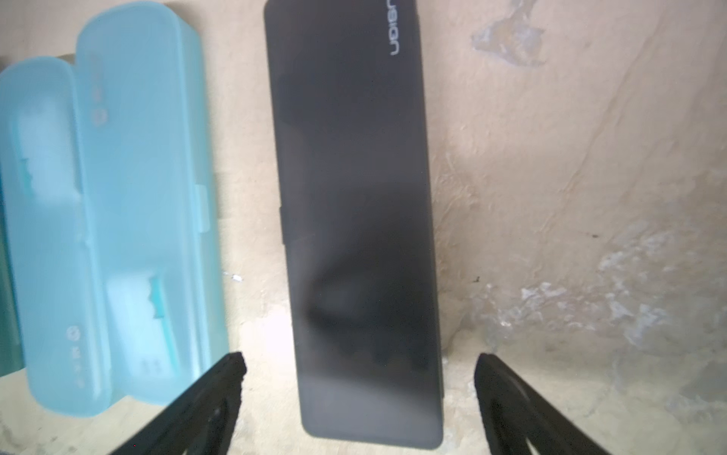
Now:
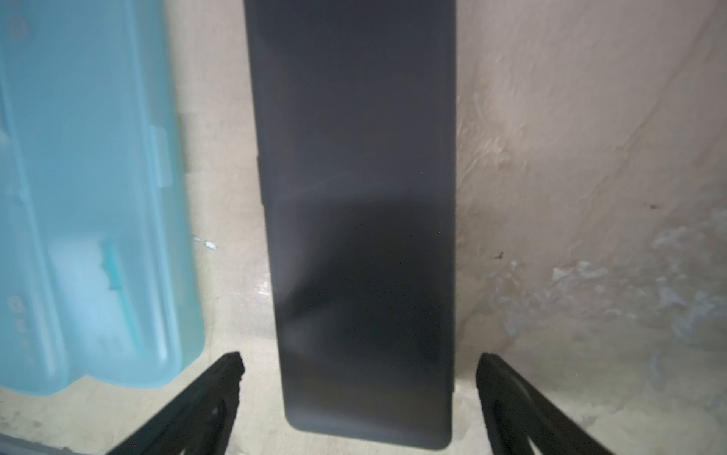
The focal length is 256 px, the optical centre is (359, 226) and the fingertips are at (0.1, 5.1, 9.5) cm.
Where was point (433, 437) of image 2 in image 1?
[427, 437]
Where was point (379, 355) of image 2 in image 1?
[379, 367]
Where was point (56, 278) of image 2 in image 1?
[109, 308]
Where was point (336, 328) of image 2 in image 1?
[342, 343]
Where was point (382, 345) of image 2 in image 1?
[382, 358]
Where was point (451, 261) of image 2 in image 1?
[431, 278]
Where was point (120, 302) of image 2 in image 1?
[162, 329]
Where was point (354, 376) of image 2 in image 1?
[360, 387]
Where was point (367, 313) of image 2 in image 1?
[369, 331]
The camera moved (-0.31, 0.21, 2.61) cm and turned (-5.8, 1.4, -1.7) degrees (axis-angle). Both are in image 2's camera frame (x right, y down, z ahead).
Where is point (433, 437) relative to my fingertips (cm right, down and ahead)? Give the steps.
In image 1: (427, 437)
Lens distortion: small
Corrected for the turn = (427, 437) rotated by (5.8, -1.4, 1.7) degrees = (410, 397)
Shift in y = 397 - 437 = -40 px
Pixels from centre = 397 - 226 = 171 px
Depth = (focal length × move down - pixels from centre × move ahead) / shift = (256 × 0.21 - 171 × 2.61) / (-40) = (53.76 - 446.31) / (-40) = -392.55 / (-40) = 9.8 cm
Right of the camera ≈ 2.9 cm
Down from the camera ≈ 7.6 cm
From the fingertips = (right, down, depth) - fingertips = (2.9, 7.6, 9.8) - (0.1, 5.1, 9.5) = (2.8, 2.5, 0.3) cm
Between the fingers? no
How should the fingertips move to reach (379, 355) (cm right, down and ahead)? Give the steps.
In image 1: (379, 367)
Lens distortion: small, but non-square pixels can throw off triangulation
Depth by eye ≈ 10.4 cm
Right of the camera ≈ 0.8 cm
Down from the camera ≈ 4.9 cm
From the fingertips = (right, down, depth) - fingertips = (0.8, 4.9, 10.4) - (0.1, 5.1, 9.5) = (0.7, -0.2, 0.9) cm
Between the fingers? maybe
